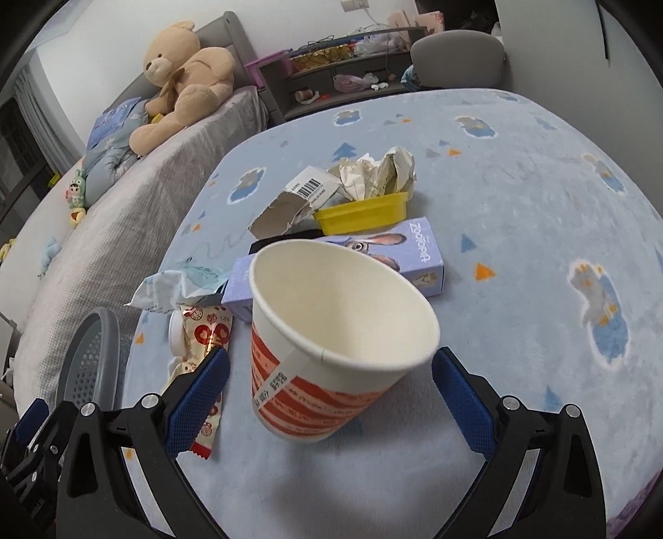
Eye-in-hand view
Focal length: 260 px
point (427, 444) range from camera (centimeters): 10.8
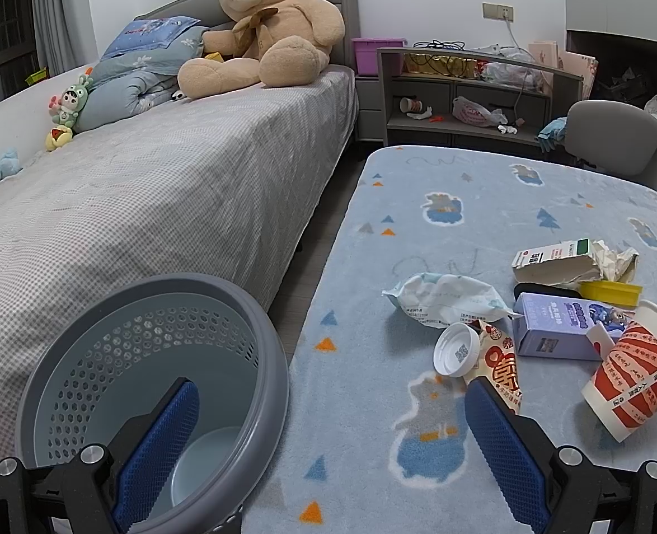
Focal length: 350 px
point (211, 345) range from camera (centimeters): 35.6
